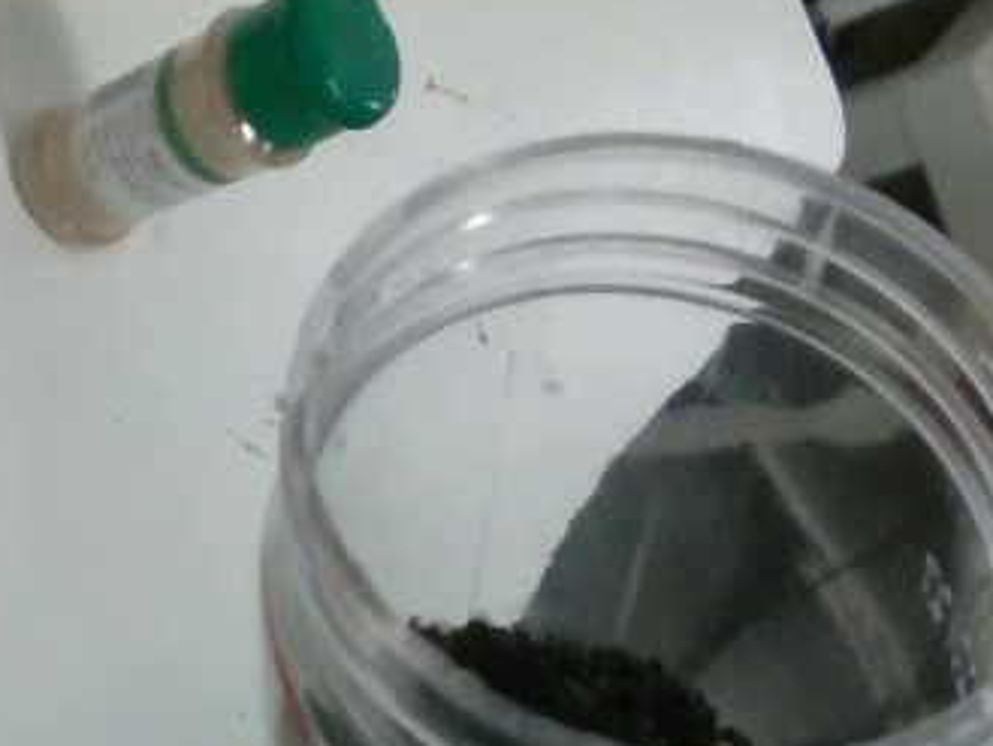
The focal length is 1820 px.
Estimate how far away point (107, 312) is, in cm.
48.5
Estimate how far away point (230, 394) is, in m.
0.514
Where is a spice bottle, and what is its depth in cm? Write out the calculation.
Pixel: (288, 73)
Endpoints: (174, 48), (238, 175)
Span in pixels = √((238 − 174)² + (175 − 48)²) = 142 px
Real span ≈ 3.2 cm
Distance = focal length × real span / span in pixels = 1820 × 3.2 / 142 = 41.0 cm
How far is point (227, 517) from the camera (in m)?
0.507
